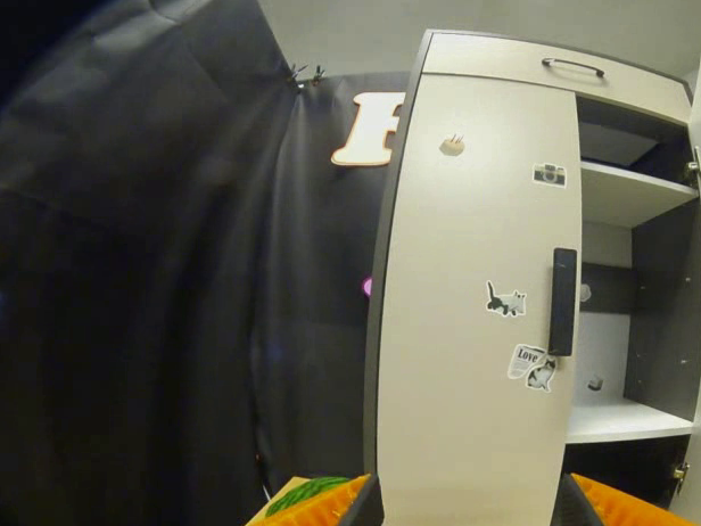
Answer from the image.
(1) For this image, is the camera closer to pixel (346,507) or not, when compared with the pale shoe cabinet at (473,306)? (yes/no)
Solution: Yes.
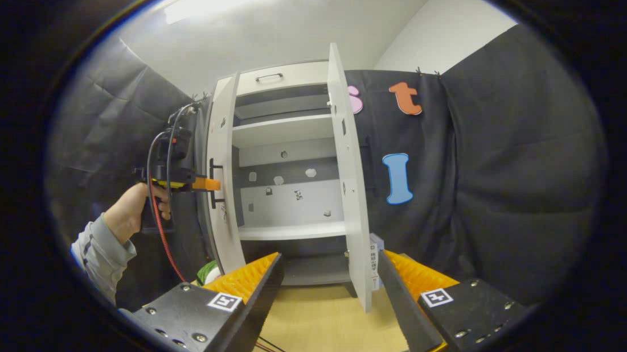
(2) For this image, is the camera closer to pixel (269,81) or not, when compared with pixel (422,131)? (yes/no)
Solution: Yes.
